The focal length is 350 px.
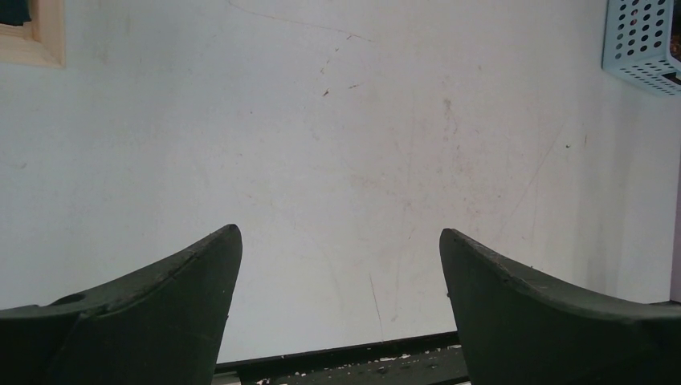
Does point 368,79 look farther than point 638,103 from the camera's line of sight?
No

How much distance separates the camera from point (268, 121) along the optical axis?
0.301 meters

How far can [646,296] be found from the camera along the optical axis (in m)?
0.628

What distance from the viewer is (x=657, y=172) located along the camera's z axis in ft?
2.067

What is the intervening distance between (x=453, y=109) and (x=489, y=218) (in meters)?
0.145

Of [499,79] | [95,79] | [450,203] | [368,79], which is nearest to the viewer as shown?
[95,79]

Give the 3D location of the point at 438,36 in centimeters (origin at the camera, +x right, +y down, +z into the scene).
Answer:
(10.6, -17.5, 38.3)

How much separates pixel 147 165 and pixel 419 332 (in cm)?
32.2

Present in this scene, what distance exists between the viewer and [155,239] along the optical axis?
0.265m

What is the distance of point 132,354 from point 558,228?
1.830 feet

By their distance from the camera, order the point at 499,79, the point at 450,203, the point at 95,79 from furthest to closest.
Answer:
1. the point at 499,79
2. the point at 450,203
3. the point at 95,79

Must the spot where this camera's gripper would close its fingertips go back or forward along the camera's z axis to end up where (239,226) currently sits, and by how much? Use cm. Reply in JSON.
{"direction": "forward", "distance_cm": 14.4}

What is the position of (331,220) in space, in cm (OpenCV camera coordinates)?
(-1.1, 2.6, 33.2)

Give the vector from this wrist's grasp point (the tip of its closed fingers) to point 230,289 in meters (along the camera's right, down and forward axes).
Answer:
(-0.042, 0.021, -0.013)

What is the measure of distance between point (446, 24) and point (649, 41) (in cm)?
32.9

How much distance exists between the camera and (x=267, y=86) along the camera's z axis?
0.299 m

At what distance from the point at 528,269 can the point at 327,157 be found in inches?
9.74

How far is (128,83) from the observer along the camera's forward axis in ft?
0.829

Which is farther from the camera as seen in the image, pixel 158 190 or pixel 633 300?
pixel 633 300

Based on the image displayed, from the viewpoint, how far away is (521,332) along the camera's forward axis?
0.263 ft

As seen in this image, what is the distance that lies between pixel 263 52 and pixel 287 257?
0.181 meters

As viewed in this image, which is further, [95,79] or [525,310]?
[95,79]

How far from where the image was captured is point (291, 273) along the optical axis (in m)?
0.316

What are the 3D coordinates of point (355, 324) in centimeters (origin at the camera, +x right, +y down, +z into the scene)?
(1.3, 13.3, 35.0)

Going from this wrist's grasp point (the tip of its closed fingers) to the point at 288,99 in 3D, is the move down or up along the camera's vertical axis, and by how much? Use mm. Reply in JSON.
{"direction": "up", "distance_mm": 101}

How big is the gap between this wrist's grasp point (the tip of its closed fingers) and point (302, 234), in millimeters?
175

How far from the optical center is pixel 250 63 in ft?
0.958
